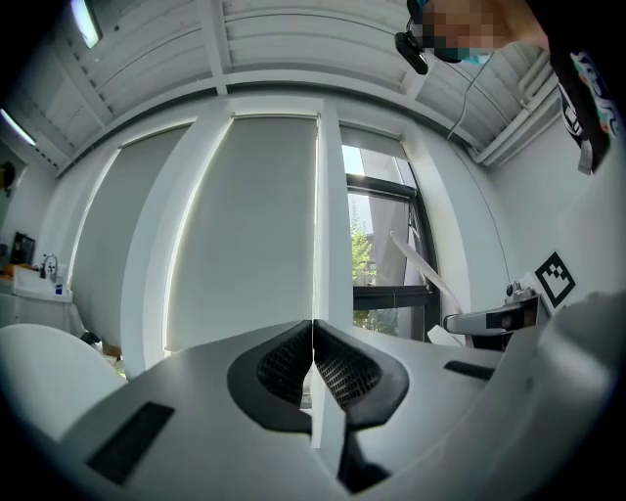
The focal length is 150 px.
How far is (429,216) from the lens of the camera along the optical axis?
1.004 metres

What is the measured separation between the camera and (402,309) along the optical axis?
40.84 inches

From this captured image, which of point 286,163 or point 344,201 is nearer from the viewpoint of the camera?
point 344,201

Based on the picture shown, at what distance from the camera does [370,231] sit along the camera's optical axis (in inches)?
45.54

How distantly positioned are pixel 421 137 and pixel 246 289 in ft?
6.033

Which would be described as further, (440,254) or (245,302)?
(440,254)

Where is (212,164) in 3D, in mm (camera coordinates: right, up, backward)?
(-736, 625, -873)

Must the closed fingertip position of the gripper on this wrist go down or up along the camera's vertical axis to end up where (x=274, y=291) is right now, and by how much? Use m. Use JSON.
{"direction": "down", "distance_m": 0.155}

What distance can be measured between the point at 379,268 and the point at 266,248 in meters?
0.849

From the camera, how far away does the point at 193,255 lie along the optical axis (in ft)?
2.323

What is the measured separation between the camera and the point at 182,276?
0.672m

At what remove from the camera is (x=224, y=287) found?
2.275 feet

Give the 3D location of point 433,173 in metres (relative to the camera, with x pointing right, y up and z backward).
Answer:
(0.969, 0.615, -0.917)

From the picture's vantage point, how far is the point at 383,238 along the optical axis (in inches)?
45.62

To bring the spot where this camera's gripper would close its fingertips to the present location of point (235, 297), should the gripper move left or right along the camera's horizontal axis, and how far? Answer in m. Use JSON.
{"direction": "left", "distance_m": 0.407}

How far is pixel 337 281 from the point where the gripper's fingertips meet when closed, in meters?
0.465

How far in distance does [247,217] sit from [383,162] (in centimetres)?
136.7

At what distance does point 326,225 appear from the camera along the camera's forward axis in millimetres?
660

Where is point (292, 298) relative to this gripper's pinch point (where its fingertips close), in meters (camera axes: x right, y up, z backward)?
(-0.111, -0.194, -0.612)

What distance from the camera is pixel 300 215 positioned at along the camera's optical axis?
839 mm

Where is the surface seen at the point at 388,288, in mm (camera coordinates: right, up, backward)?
(527, -267, -951)

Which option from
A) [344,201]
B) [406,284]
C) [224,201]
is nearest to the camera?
[344,201]

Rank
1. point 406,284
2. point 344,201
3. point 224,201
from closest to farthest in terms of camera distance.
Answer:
point 344,201 → point 224,201 → point 406,284

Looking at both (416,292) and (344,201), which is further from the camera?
(416,292)

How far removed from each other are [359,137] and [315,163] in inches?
27.41

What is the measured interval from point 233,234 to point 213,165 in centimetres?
60.2

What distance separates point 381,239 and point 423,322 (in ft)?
2.446
